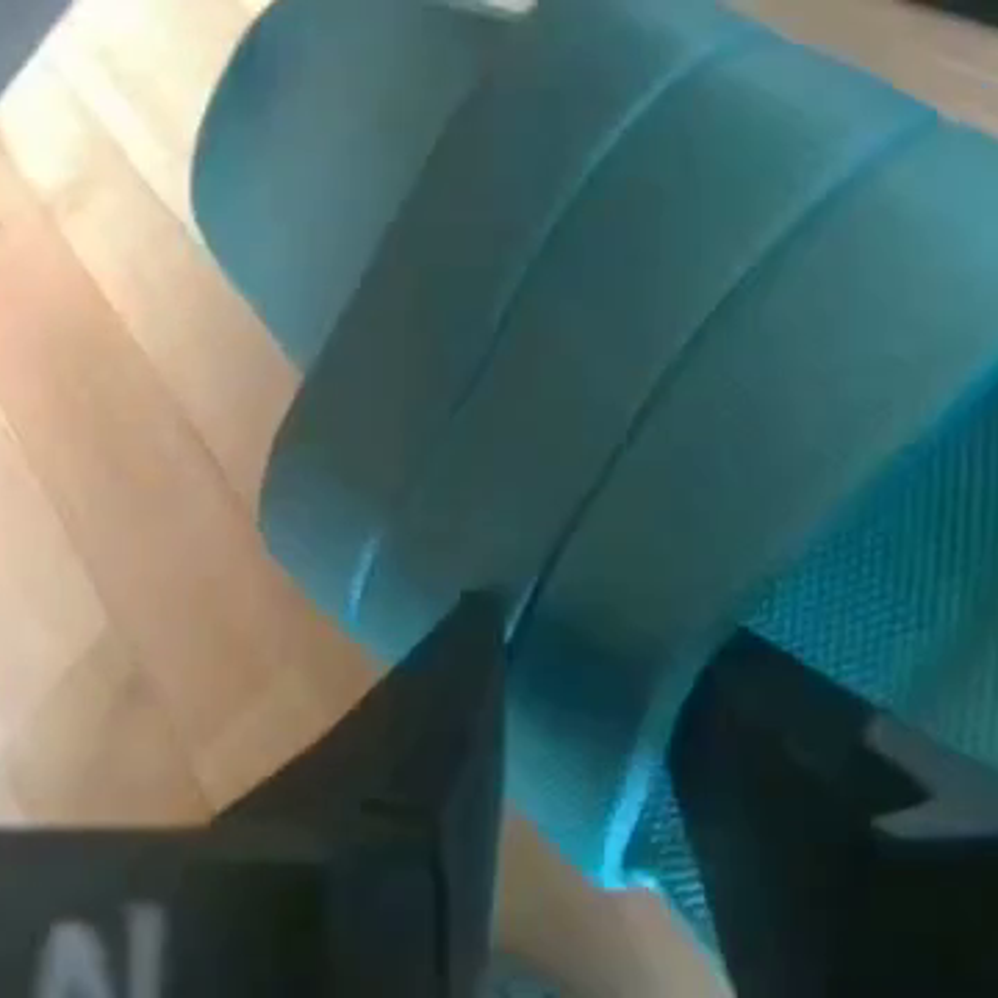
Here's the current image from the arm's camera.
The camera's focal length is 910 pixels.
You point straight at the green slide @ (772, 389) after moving 19 mm to the right and 33 mm up.
